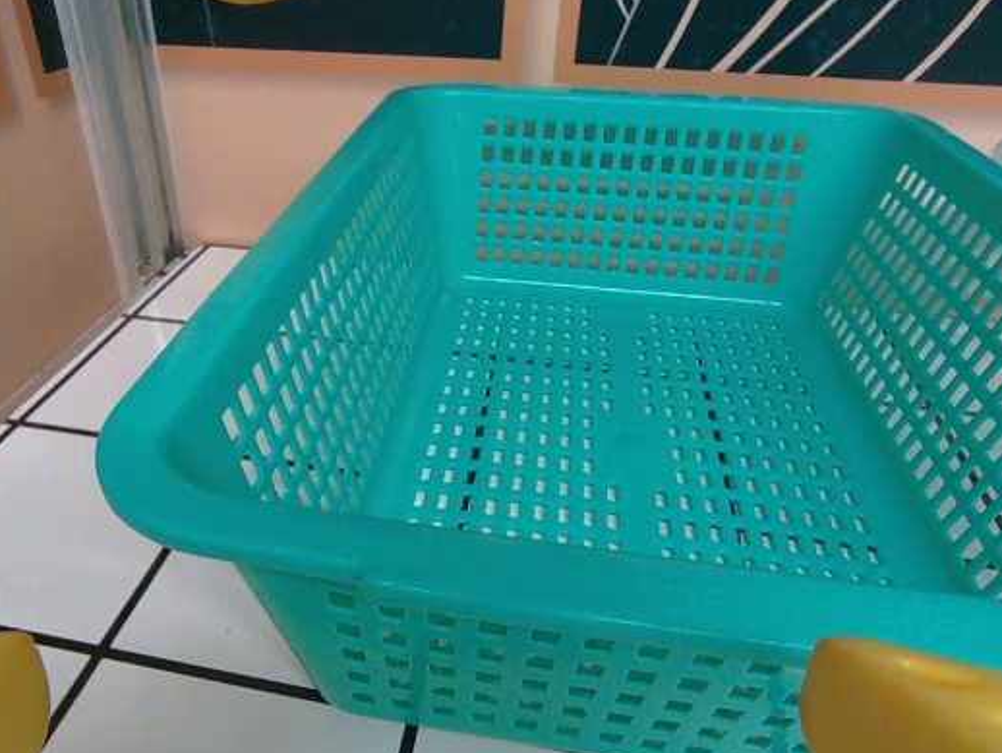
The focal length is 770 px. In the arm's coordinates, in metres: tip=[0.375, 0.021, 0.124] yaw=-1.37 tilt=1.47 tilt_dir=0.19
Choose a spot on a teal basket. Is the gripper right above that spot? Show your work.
Teal basket: at (627, 411)
Where the gripper would land: below the picture
Error right in the picture ~ 0.095 m
Error up in the picture ~ 0.218 m
Picture right, in the arm's axes = (cos(yaw), sin(yaw)) = (cos(-1.37), sin(-1.37)) = (0.199, -0.980)
Picture up, in the arm's axes = (-sin(yaw), cos(yaw)) = (0.980, 0.199)
Move = error right * picture right + error up * picture up = 0.095 * (0.199, -0.980) + 0.218 * (0.980, 0.199) = (0.233, -0.050) m
Target = tip + move = (0.375, 0.021) + (0.233, -0.050) = (0.608, -0.029) m
Distance to move = sqrt(0.233**2 + (-0.050)**2) = 0.238 m
Lined up (within 0.02 m)? 0.238 >= 0.02, so no
